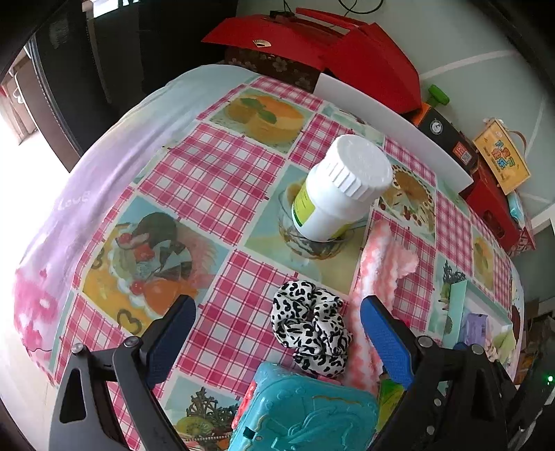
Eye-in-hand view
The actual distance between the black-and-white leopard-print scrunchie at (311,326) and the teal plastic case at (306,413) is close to 73 millimeters.
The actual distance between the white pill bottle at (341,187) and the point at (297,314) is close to 95 millimeters.
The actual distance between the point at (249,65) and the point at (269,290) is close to 567 millimeters.
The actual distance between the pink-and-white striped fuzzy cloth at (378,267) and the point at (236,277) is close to 125 millimeters.
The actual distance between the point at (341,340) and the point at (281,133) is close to 239 millimeters.
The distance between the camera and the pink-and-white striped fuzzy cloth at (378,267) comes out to 170 millimeters.
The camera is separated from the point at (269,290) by 181 millimeters.
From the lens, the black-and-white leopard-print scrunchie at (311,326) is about 149 millimeters away.
